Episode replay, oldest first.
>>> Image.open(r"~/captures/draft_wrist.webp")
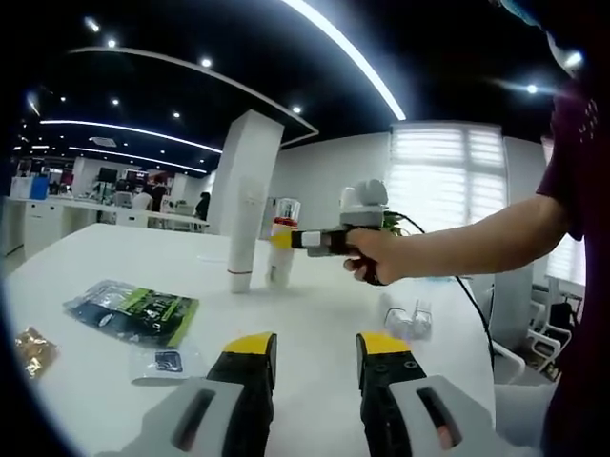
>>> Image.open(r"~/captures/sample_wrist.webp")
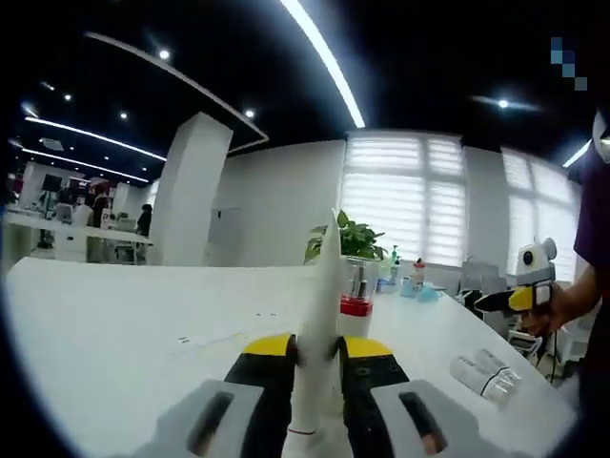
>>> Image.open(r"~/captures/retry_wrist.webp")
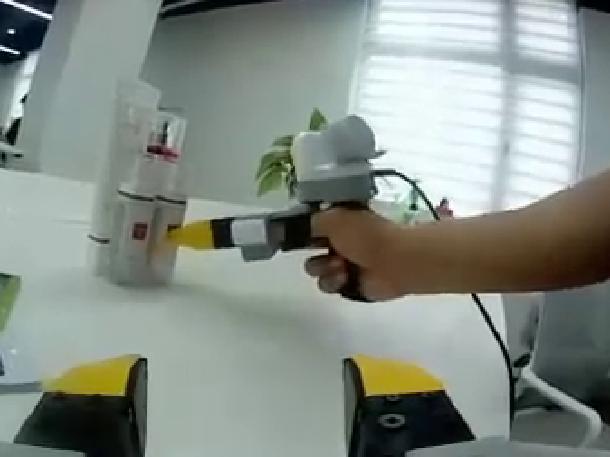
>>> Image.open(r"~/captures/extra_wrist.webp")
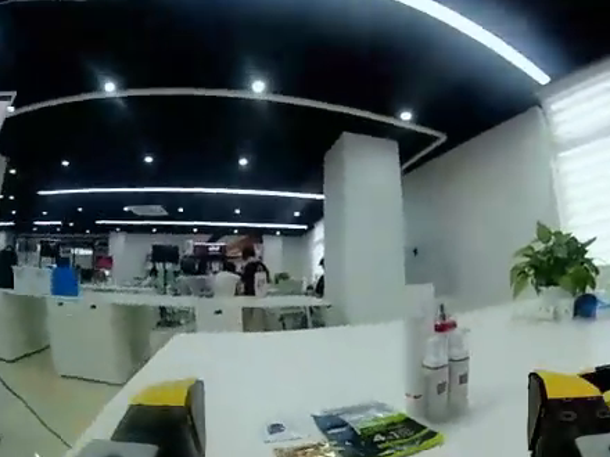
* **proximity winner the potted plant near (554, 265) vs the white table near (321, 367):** white table
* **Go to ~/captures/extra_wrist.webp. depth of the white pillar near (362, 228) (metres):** 3.05
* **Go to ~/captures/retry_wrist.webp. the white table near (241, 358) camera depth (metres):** 0.24
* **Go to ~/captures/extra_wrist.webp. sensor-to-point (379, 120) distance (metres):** 3.01
